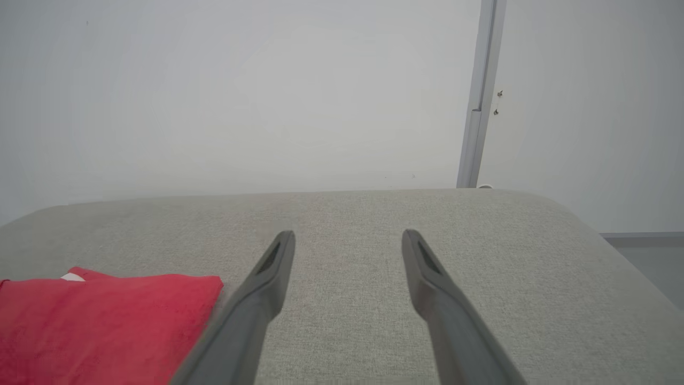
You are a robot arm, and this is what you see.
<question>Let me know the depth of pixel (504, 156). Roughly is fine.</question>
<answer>25 inches</answer>
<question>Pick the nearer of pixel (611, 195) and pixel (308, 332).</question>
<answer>pixel (308, 332)</answer>
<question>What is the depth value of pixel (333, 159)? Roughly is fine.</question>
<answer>25 inches</answer>
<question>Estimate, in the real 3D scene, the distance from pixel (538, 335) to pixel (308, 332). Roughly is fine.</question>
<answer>7 inches</answer>
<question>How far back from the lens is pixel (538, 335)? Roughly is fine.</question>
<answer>8 inches</answer>
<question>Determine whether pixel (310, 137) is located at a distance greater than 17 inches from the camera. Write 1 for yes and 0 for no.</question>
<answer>1</answer>
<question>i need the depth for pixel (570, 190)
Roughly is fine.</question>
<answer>26 inches</answer>
